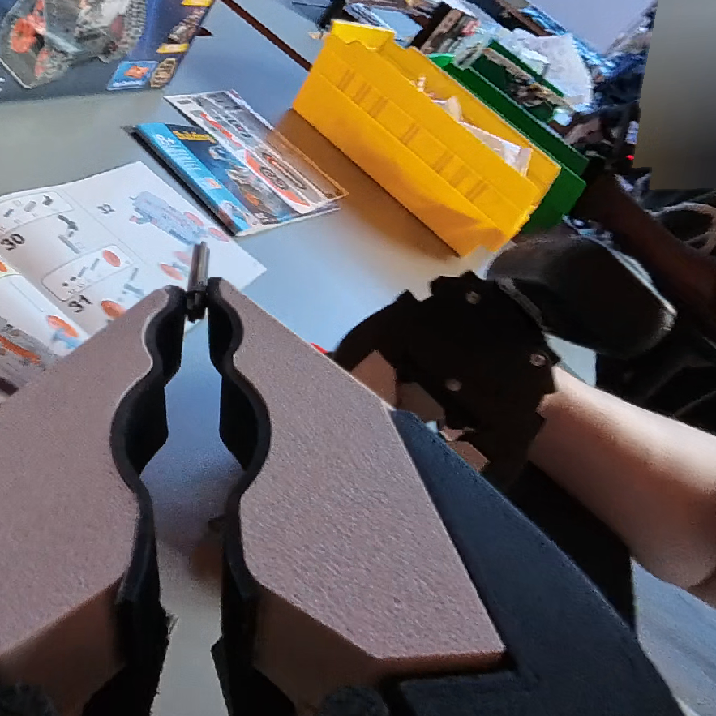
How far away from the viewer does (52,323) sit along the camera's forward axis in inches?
10.95

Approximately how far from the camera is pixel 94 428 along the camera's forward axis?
0.284ft

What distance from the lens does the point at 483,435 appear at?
12.66 inches

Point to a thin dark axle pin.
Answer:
(197, 266)

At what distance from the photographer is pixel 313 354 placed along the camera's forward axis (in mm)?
110

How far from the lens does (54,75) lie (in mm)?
420

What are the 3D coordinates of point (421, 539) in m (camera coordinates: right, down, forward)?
(0.006, 0.021, 0.080)

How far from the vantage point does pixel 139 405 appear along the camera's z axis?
3.69 inches

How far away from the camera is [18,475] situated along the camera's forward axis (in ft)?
0.25

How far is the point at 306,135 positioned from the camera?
735 mm
